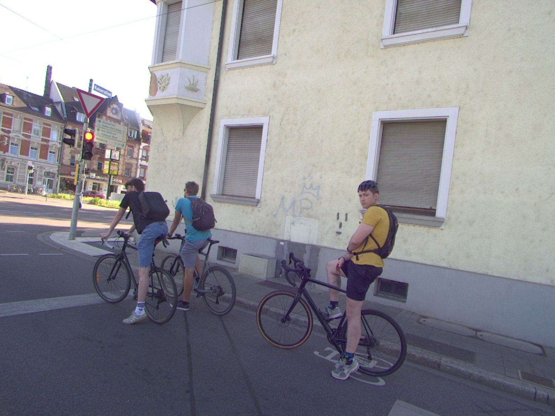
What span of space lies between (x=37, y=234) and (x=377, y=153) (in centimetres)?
1040

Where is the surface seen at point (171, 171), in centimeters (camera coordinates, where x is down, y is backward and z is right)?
(-100, -987, -304)

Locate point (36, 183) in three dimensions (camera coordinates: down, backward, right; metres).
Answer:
(-3.51, -52.38, -36.56)

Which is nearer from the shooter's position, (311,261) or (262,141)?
(311,261)

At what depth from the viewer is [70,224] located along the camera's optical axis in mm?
14803

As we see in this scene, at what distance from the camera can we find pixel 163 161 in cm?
1007

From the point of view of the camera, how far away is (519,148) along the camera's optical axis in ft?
18.3

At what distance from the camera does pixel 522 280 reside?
213 inches

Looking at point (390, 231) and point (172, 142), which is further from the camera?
point (172, 142)

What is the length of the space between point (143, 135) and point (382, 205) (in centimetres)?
7165

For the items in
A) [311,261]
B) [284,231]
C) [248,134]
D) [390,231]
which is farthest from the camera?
[248,134]

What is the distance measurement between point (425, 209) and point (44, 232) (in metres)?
11.7

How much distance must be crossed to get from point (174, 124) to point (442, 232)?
7.42 m

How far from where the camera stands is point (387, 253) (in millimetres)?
3438

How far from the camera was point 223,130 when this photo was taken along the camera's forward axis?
29.2 ft

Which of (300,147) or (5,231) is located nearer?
(300,147)

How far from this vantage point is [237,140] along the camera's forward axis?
8861mm

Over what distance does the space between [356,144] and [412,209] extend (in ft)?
5.54

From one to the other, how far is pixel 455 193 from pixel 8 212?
61.4ft

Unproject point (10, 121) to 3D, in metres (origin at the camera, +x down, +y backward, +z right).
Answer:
(-11.80, -49.13, -37.76)

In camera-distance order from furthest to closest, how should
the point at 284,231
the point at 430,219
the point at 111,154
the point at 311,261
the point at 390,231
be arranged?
the point at 111,154 → the point at 284,231 → the point at 311,261 → the point at 430,219 → the point at 390,231

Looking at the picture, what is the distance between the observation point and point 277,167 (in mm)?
7971

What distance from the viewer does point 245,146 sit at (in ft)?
28.7
